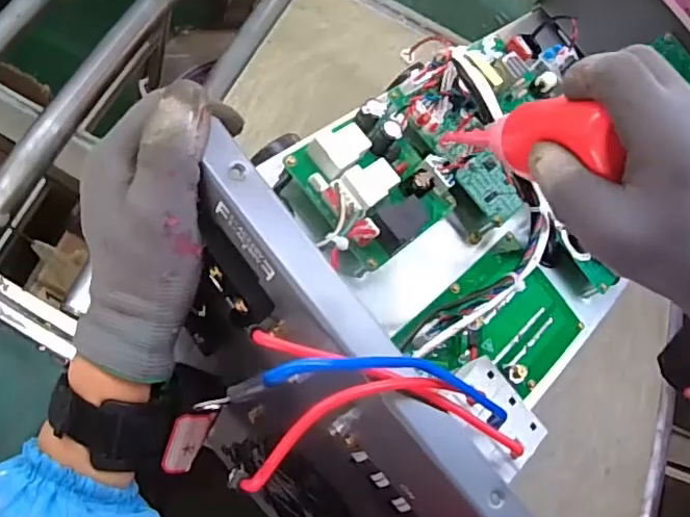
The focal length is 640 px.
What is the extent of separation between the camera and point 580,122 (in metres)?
0.270

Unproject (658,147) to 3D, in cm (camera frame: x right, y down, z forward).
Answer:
(12.9, -4.2, 23.7)

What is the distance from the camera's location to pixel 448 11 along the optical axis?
3.224 feet

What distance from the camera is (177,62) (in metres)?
1.292

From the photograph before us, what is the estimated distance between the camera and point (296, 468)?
0.401 metres

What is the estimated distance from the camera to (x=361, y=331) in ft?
0.867

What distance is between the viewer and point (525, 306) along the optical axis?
1.517ft

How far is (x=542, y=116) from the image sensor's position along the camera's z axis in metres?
0.295

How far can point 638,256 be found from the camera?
25.8 cm

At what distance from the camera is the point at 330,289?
26.5 centimetres
